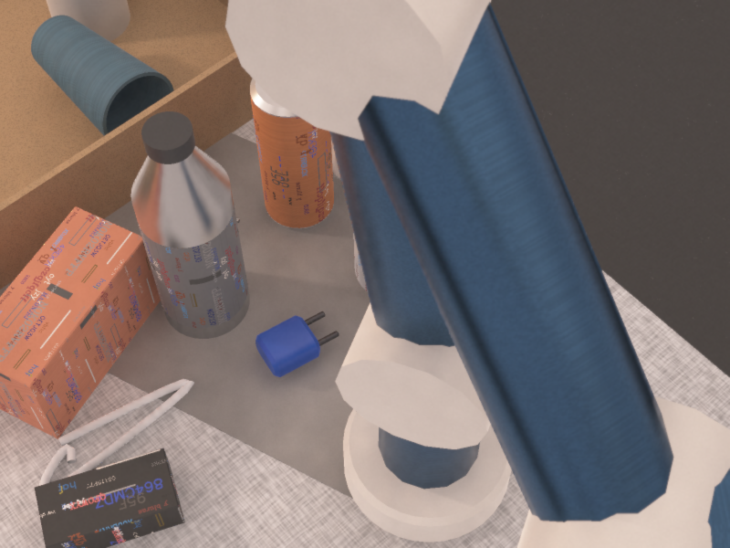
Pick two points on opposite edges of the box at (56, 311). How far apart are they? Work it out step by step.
Physical span ≈ 9.2 cm
Edges: (13, 280), (118, 357)
Apparent span = √((118 − 13)² + (357 − 280)²) = 130 px
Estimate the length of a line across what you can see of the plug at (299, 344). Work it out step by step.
Physical span ≈ 3.3 cm
Edges: (286, 320), (308, 361)
Apparent span = √((308 − 286)² + (361 − 320)²) = 47 px
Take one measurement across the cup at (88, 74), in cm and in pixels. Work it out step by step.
Physical span ≈ 5.3 cm
Edges: (67, 94), (118, 47)
Apparent span = √((118 − 67)² + (94 − 47)²) = 69 px
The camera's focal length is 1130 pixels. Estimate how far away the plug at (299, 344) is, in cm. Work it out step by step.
Depth = focal length × physical span ÷ apparent span = 1130 × 3.3 ÷ 47 = 79.3 cm
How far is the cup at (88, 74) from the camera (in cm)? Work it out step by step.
Depth = focal length × physical span ÷ apparent span = 1130 × 5.3 ÷ 69 = 86.8 cm
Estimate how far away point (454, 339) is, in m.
0.443
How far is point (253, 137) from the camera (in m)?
0.909
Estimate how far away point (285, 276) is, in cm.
83.3
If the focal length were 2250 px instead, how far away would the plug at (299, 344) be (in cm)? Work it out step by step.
Depth = focal length × physical span ÷ apparent span = 2250 × 3.3 ÷ 47 = 158.0 cm
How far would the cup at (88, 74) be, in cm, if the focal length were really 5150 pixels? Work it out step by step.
Depth = focal length × physical span ÷ apparent span = 5150 × 5.3 ÷ 69 = 395.6 cm
